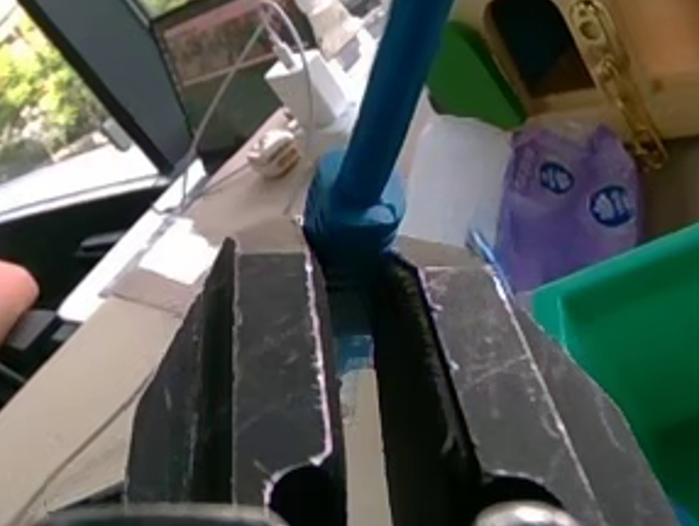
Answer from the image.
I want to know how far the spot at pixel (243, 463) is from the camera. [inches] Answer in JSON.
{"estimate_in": 3}
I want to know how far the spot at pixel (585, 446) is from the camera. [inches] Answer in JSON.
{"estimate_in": 3}
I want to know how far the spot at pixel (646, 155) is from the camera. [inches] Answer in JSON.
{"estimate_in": 20}
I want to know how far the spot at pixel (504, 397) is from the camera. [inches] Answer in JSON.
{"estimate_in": 3}
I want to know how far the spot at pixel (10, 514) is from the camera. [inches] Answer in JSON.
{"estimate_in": 25}
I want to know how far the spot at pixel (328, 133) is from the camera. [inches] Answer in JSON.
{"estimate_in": 30}
